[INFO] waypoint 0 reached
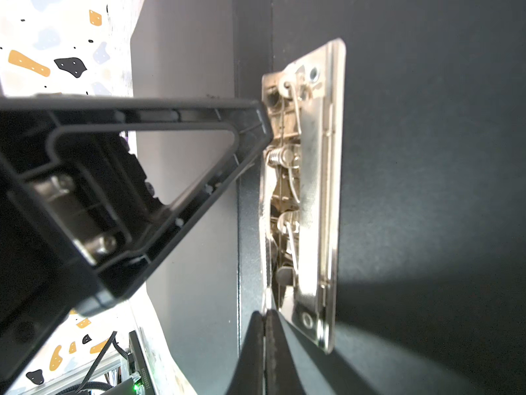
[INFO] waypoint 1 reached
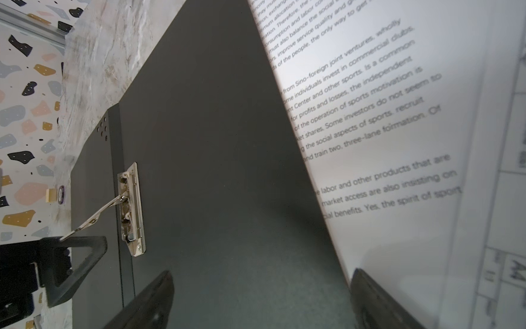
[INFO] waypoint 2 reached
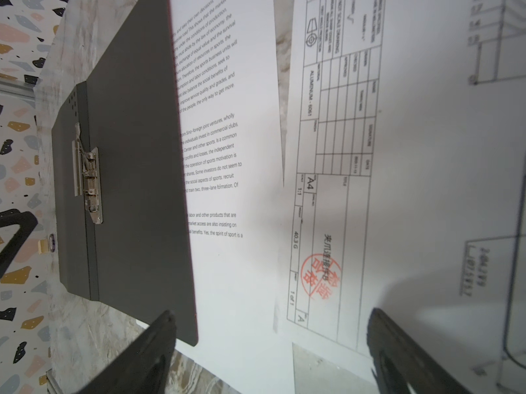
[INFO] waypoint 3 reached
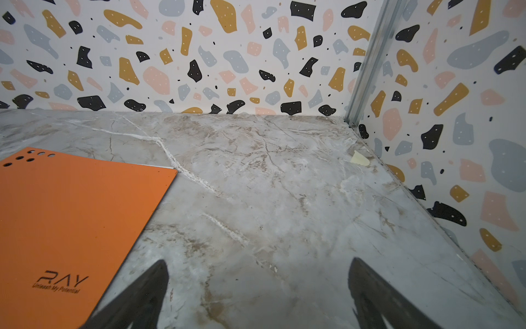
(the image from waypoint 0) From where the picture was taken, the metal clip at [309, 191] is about 3.3 inches away.
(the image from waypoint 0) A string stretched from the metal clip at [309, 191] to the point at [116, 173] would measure 2.7 inches.
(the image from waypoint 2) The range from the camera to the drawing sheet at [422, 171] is 3.3 inches.
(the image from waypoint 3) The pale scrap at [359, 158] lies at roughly 13.2 inches from the camera.
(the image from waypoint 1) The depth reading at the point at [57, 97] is 22.8 inches.
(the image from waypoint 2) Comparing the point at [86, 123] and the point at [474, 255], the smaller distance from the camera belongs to the point at [474, 255].
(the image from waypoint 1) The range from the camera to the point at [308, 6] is 4.8 inches.
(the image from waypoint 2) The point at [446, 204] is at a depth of 3.1 inches.
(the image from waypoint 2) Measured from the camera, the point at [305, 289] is 4.7 inches away.
